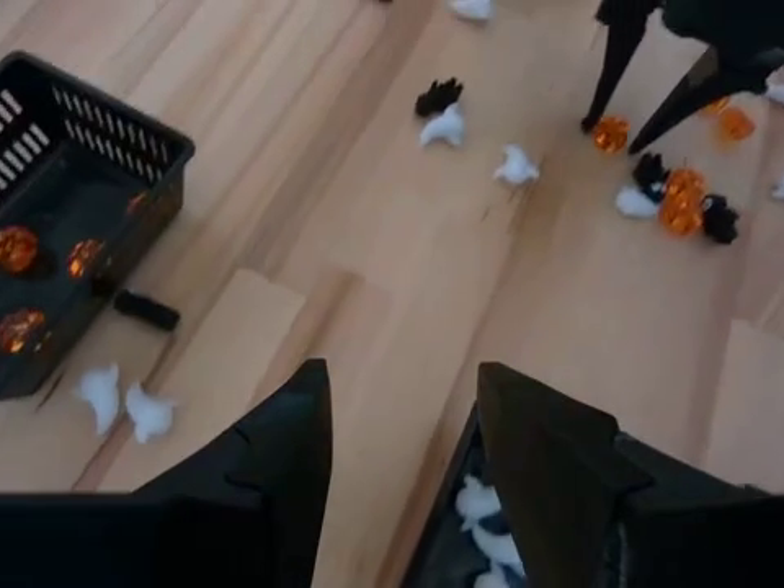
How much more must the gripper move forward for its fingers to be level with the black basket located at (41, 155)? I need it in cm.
21.6cm or so.
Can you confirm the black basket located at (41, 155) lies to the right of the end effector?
nope
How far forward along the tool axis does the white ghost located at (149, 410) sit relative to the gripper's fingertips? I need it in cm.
12.7cm from the fingertips.
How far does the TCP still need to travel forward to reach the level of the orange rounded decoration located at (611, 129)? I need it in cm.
Close to 27.4cm.
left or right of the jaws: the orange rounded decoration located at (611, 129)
Pretty sure it's right.
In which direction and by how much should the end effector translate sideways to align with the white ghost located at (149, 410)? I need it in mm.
About 119mm to the left, I think.
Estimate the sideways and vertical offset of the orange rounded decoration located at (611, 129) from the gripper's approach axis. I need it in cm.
Shift 15.1cm to the right and 4.2cm up.
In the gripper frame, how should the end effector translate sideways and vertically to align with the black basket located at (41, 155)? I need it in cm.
It's 20.0cm to the left and 3.0cm up in the gripper's frame.
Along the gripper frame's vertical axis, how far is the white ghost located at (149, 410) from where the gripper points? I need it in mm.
The up/down move of the end effector in its own frame that lines it up with the white ghost located at (149, 410) is 85mm down.
